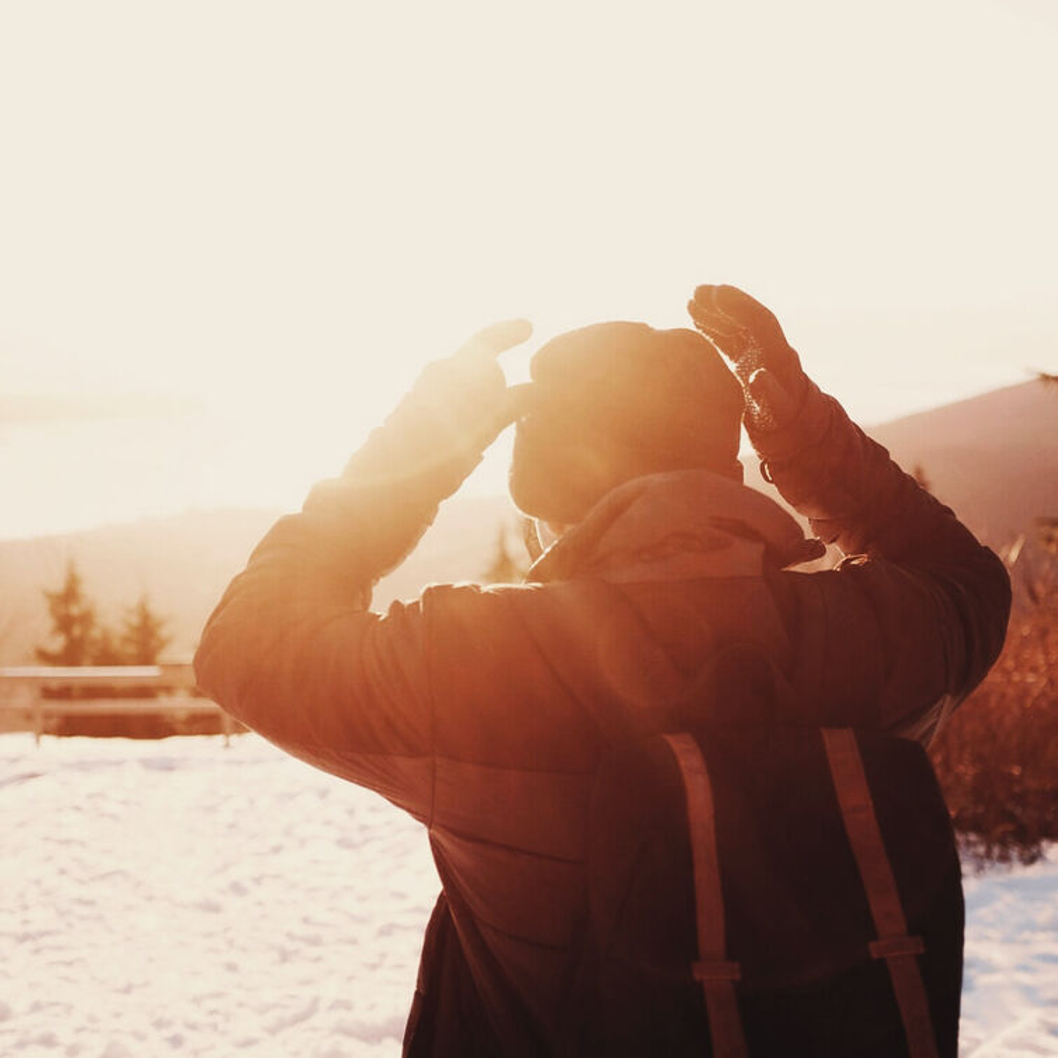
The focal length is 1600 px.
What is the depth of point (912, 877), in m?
1.378
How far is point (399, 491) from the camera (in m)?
1.493
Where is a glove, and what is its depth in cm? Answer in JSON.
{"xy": [446, 417], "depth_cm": 151.6}
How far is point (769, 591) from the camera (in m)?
1.433
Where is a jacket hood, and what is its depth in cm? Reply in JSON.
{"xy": [678, 532], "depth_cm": 142.9}
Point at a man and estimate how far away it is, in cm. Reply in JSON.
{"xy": [588, 618], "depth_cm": 139.2}
